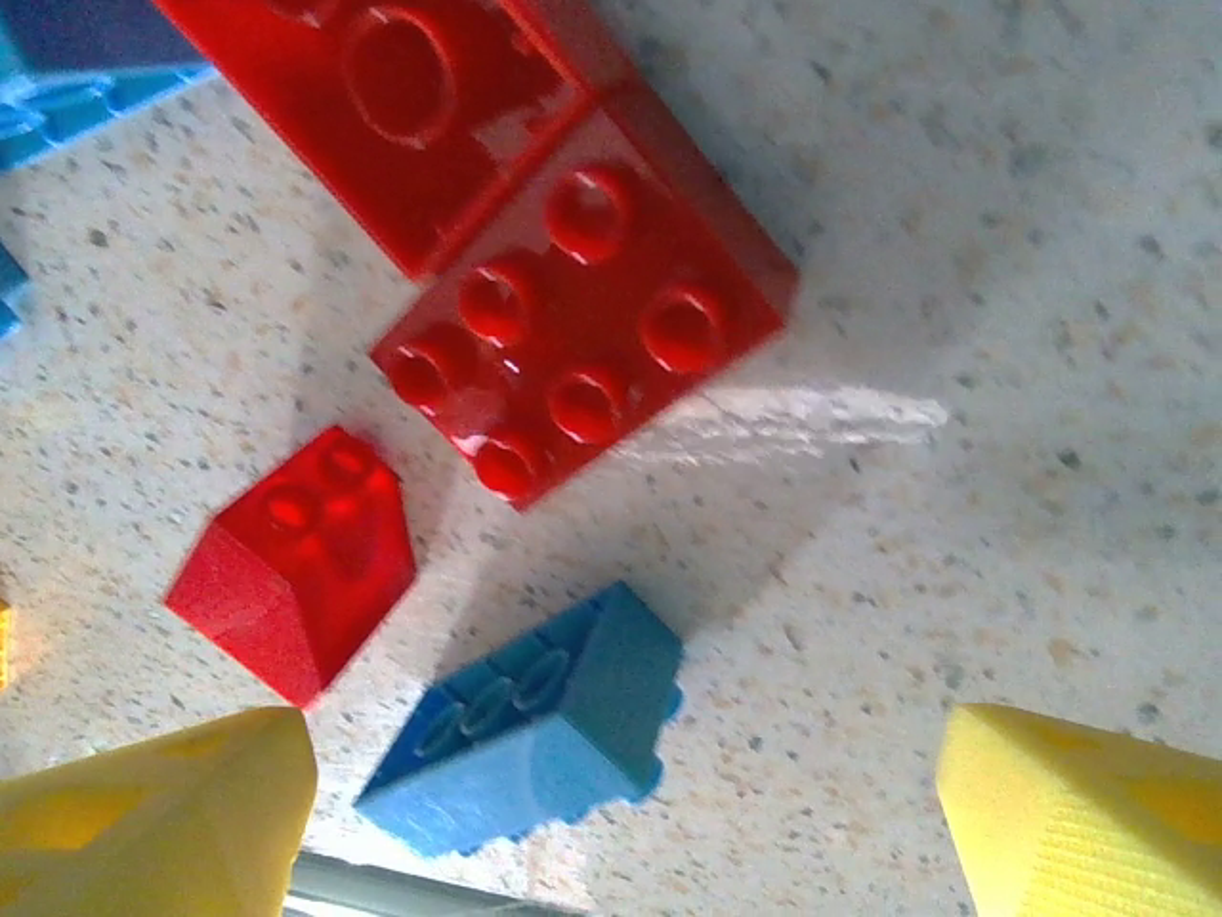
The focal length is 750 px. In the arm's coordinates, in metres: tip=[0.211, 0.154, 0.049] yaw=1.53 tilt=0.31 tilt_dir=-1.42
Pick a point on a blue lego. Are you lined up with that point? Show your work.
Blue lego: at (537, 734)
Where the gripper would land: (696, 554)
Error right in the picture ≈ -0.017 m
Error up in the picture ≈ -0.016 m
Picture right, in the arm's axes = (cos(yaw), sin(yaw)) = (cos(1.53), sin(1.53)) = (0.041, 0.999)
Picture up, in the arm's axes = (-sin(yaw), cos(yaw)) = (-0.999, 0.041)
Move = error right × picture right + error up × picture up = -0.017 × (0.041, 0.999) + (-0.016) × (-0.999, 0.041) = (0.015, -0.018) m
Goal = tip + move = (0.211, 0.154) + (0.015, -0.018) = (0.226, 0.136) m
Length of the move = √(0.015² + (-0.018)²) = 0.023 m
Lined up (within 0.02 m)? 0.023 ≥ 0.02, so no
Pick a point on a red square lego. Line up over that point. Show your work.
Red square lego: at (413, 104)
Where the gripper would land: (696, 554)
Error right in the picture ≈ -0.029 m
Error up in the picture ≈ 0.071 m
Picture right, in the arm's axes = (cos(yaw), sin(yaw)) = (cos(1.53), sin(1.53)) = (0.041, 0.999)
Picture up, in the arm's axes = (-sin(yaw), cos(yaw)) = (-0.999, 0.041)
Move = error right × picture right + error up × picture up = -0.029 × (0.041, 0.999) + 0.071 × (-0.999, 0.041) = (-0.072, -0.026) m
Goal = tip + move = (0.211, 0.154) + (-0.072, -0.026) = (0.139, 0.128) m
Length of the move = √((-0.072)² + (-0.026)²) = 0.077 m
Already lined up (within 0.02 m)? 0.077 ≥ 0.02, so no
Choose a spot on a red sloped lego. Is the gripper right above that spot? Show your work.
Red sloped lego: at (291, 577)
Where the gripper would land: (696, 554)
Error right in the picture ≈ -0.058 m
Error up in the picture ≈ 0.005 m, ignoring height (the point only appears below the landing spot because of the viewpoint)
Picture right, in the arm's axes = (cos(yaw), sin(yaw)) = (cos(1.53), sin(1.53)) = (0.041, 0.999)
Picture up, in the arm's axes = (-sin(yaw), cos(yaw)) = (-0.999, 0.041)
Move = error right × picture right + error up × picture up = -0.058 × (0.041, 0.999) + 0.005 × (-0.999, 0.041) = (-0.007, -0.058) m
Goal = tip + move = (0.211, 0.154) + (-0.007, -0.058) = (0.204, 0.096) m
Length of the move = √((-0.007)² + (-0.058)²) = 0.058 m
Lined up (within 0.02 m)? 0.058 ≥ 0.02, so no
